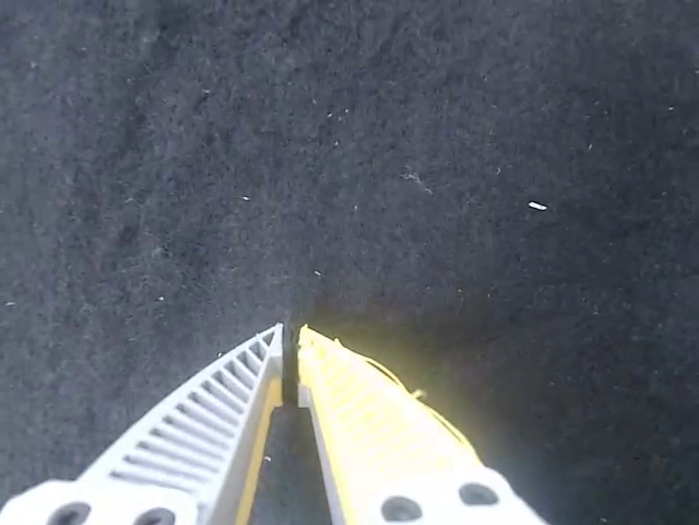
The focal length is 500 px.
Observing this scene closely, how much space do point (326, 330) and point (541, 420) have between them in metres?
0.060

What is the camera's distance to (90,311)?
13.6 cm

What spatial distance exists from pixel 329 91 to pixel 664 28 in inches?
3.59

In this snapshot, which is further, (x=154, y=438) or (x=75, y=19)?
(x=75, y=19)

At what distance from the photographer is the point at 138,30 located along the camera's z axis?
141mm

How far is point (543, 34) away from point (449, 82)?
28 mm

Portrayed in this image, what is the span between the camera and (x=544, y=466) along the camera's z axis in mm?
128

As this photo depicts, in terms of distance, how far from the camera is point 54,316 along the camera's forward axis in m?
0.136

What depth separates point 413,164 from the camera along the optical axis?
5.32 inches

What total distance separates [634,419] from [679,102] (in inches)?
3.29

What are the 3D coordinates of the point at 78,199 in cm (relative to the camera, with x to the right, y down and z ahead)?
(-7.2, -1.6, 13.8)

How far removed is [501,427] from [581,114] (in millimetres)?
85

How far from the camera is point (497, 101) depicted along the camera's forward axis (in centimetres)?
13.4

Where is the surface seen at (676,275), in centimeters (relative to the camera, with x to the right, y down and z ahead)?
(8.8, 0.5, 12.9)

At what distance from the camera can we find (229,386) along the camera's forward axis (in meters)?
0.104

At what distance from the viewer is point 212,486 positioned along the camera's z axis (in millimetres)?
78

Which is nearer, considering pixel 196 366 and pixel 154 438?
pixel 154 438

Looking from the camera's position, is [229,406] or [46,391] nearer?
[229,406]

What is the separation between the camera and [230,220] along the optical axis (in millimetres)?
136

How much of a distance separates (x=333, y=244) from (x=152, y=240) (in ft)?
0.164

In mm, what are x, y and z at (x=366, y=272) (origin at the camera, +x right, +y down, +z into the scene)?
(8, 5, 133)
